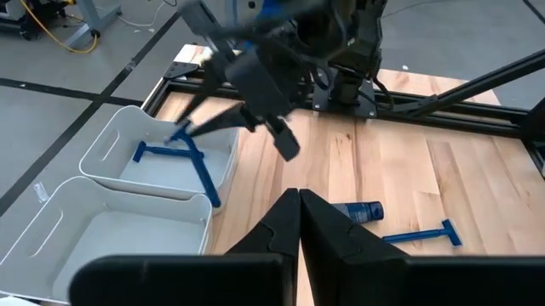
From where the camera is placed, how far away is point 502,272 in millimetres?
35

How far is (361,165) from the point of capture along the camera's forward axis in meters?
0.481

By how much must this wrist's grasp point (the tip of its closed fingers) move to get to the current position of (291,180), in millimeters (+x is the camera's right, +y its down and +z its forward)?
(18, 22, 344)

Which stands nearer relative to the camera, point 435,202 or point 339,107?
point 435,202

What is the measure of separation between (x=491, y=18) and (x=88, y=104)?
366.6 centimetres

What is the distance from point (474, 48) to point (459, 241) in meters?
2.684

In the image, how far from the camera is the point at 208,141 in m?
0.466

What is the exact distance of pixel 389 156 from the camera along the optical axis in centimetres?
49.6

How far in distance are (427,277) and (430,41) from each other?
114.30 inches

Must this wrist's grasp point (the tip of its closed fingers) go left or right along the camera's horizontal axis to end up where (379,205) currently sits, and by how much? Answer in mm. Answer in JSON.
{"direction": "right", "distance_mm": 142}

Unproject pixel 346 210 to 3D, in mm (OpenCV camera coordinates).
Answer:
(105, 81, 404)

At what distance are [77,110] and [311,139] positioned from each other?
171.4 cm

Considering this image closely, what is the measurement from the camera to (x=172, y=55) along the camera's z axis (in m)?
2.074

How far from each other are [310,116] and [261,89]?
316mm

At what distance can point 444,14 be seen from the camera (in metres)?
2.758

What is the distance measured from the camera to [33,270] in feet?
1.010

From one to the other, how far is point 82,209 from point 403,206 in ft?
1.532

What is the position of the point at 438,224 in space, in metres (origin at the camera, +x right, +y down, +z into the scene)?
(0.248, 0.106, 0.416)

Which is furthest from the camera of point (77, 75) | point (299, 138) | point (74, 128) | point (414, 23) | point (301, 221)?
point (414, 23)

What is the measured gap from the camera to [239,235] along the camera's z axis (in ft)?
1.285

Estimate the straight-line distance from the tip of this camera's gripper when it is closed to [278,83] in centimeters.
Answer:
16.4

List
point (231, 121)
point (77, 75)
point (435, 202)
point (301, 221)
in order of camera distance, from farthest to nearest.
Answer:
point (77, 75) > point (435, 202) > point (231, 121) > point (301, 221)

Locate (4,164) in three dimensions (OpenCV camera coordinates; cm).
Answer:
(-136.3, 4.5, 137.8)

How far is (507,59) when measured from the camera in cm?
226.5

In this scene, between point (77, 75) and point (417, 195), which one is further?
point (77, 75)

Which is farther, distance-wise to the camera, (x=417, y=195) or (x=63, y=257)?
(x=417, y=195)

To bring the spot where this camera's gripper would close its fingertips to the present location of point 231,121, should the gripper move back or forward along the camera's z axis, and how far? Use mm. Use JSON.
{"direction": "forward", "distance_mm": 182}
